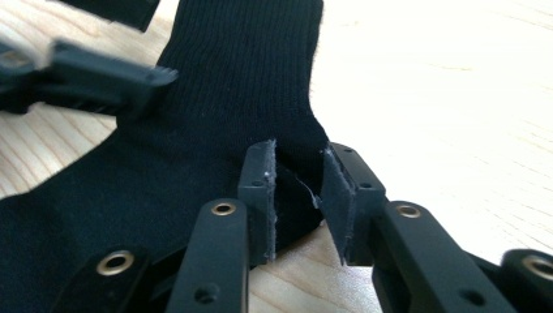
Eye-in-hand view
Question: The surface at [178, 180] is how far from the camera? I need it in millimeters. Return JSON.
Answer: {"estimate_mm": 103}

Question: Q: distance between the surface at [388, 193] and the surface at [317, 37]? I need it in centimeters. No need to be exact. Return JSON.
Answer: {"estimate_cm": 9}

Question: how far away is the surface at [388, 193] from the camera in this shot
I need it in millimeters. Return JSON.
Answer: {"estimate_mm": 115}

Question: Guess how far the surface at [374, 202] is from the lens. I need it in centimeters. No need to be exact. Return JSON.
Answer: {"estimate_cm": 7}

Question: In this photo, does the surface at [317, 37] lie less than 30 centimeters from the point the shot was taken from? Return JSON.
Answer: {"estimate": true}

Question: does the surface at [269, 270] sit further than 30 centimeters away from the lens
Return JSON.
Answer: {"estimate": false}

